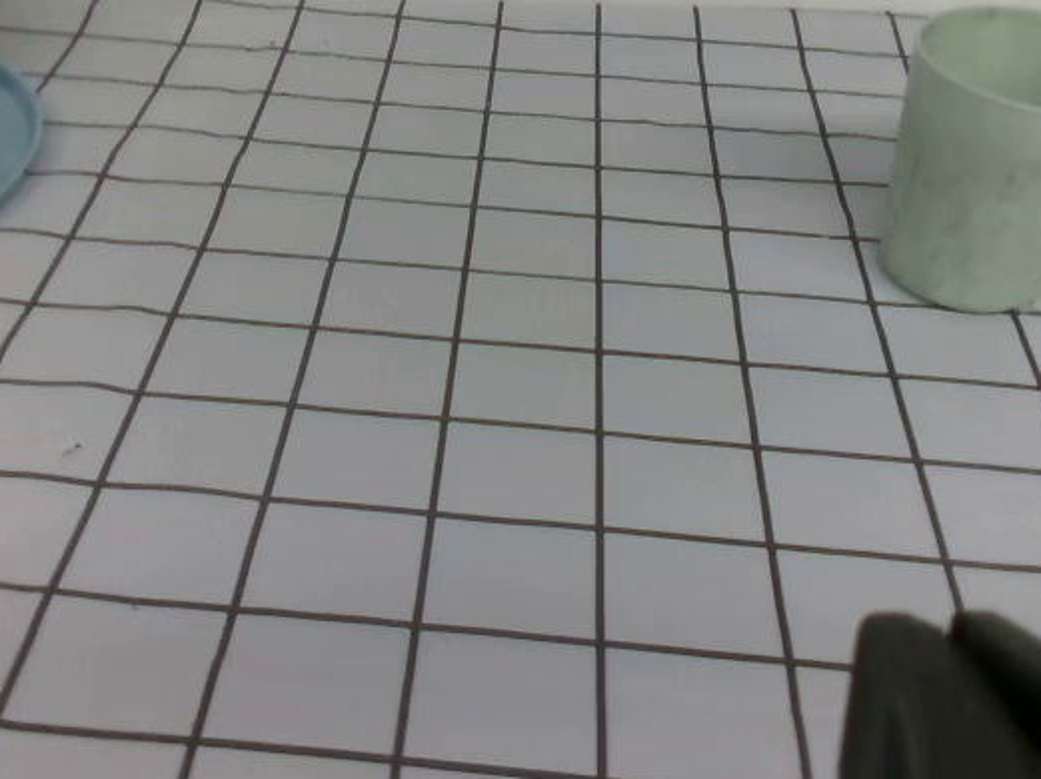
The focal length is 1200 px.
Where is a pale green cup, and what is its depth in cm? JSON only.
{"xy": [992, 154], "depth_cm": 36.4}
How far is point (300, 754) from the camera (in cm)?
27.3
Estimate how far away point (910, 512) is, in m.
0.34
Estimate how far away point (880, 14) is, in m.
0.57
